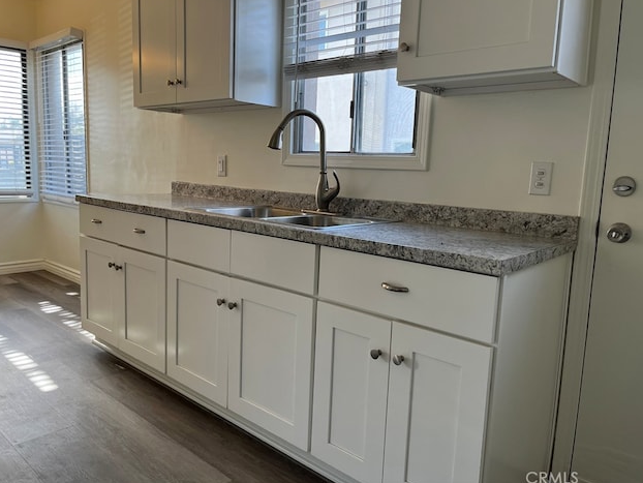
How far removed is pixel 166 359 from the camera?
2.22 meters

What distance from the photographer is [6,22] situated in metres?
4.37

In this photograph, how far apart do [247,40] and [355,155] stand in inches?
29.4

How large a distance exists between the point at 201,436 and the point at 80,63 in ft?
11.0

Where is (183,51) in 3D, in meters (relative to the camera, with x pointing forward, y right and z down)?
(2.48, -0.69, -0.95)

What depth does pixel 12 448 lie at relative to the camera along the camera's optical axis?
1.84 meters

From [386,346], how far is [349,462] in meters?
0.42

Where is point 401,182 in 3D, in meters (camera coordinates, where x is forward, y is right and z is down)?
(2.03, 0.33, -0.24)

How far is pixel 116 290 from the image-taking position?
2.48m

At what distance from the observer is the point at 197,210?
2089 millimetres

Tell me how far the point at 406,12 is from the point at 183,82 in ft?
4.32

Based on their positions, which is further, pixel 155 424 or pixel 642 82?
pixel 155 424

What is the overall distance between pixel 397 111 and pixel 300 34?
672 mm

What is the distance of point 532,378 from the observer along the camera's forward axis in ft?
4.84

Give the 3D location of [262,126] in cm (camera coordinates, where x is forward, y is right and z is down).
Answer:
(259, -31, -60)

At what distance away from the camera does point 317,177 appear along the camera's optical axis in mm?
2346

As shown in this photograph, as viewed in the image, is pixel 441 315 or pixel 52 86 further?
pixel 52 86

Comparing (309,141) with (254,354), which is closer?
(254,354)

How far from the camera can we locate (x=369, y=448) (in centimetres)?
149

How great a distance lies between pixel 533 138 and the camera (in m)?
1.69

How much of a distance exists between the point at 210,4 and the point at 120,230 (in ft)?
3.75

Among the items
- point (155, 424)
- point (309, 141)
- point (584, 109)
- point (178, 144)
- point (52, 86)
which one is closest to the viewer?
point (584, 109)

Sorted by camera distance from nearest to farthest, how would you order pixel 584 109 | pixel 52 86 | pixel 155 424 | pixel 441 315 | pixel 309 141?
pixel 441 315, pixel 584 109, pixel 155 424, pixel 309 141, pixel 52 86
